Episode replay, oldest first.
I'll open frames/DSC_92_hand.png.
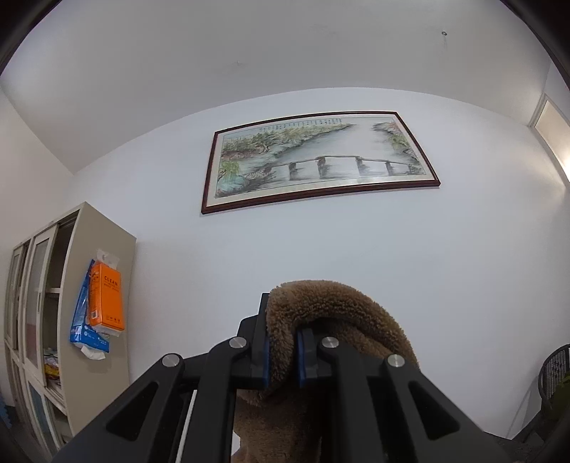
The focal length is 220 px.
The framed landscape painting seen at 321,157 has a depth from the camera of 1.00 m.
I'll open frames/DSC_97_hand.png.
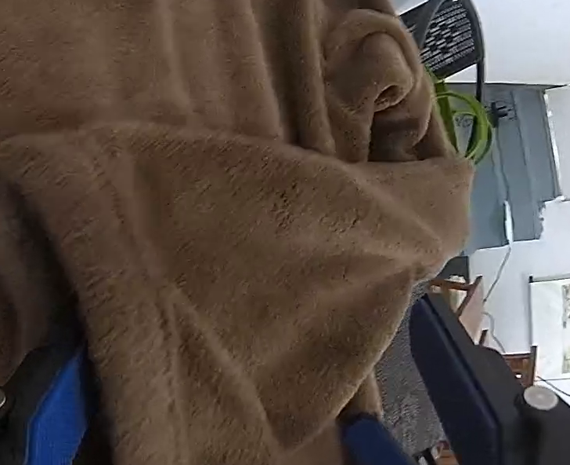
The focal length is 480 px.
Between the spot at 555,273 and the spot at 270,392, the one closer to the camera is the spot at 270,392.
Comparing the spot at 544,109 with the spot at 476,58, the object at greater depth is the spot at 544,109.
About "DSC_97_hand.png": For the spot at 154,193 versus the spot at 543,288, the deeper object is the spot at 543,288.
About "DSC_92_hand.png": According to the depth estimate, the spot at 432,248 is 0.73 m from the camera.
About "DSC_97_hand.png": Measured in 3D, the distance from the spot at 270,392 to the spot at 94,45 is 0.12 m.
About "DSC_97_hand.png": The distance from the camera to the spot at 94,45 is 0.13 m.
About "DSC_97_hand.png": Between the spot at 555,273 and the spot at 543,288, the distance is 0.13 m.
